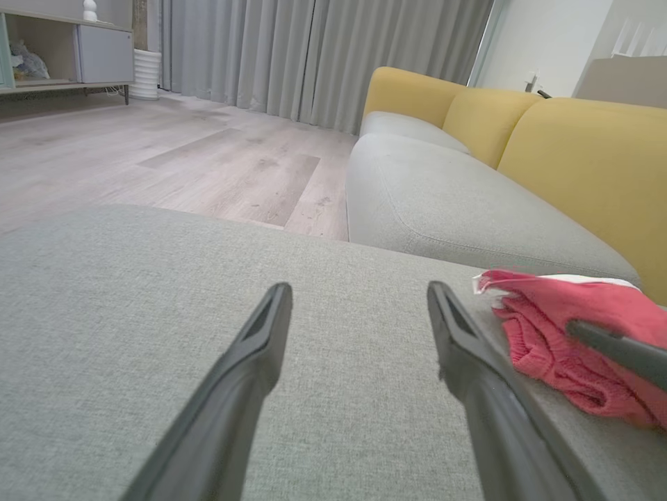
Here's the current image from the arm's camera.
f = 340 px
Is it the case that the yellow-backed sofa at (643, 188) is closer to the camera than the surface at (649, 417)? no
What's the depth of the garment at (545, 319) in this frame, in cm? 25.2cm
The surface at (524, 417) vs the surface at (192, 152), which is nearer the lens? the surface at (524, 417)
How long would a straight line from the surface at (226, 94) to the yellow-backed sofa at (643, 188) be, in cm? 355.9cm
